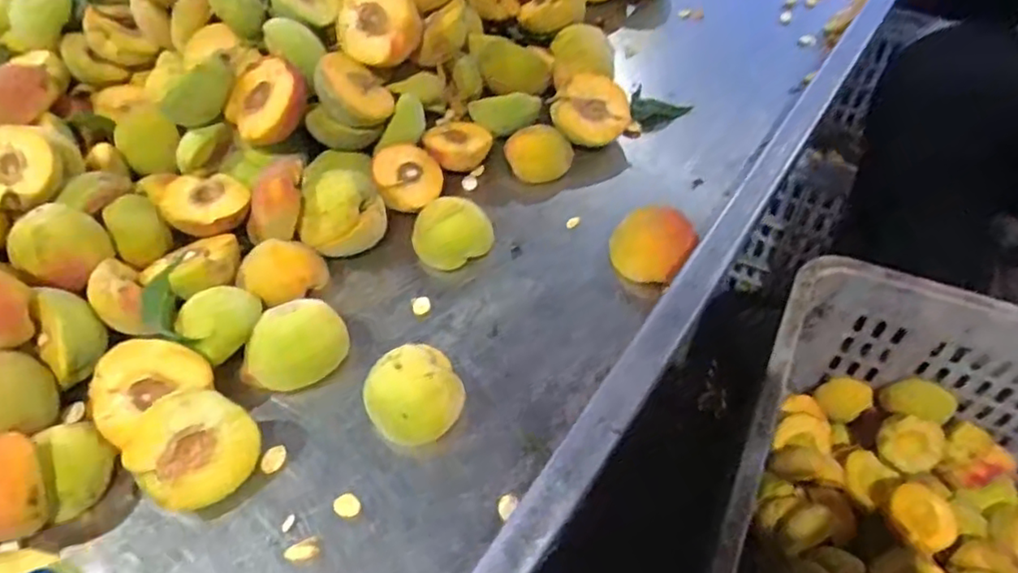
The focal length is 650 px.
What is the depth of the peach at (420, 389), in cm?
38.3
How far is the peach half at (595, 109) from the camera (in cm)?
53.2
